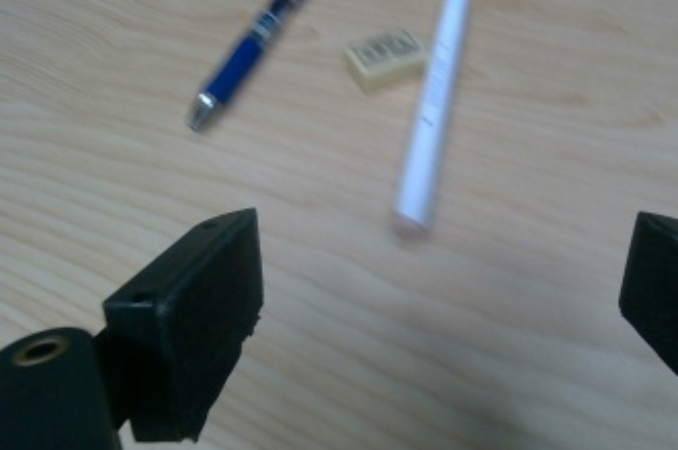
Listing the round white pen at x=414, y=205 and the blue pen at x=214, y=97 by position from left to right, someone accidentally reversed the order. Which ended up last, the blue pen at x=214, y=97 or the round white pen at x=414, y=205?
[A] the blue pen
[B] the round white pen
A

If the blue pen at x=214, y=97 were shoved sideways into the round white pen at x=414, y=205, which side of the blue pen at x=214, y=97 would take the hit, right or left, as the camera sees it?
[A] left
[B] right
B

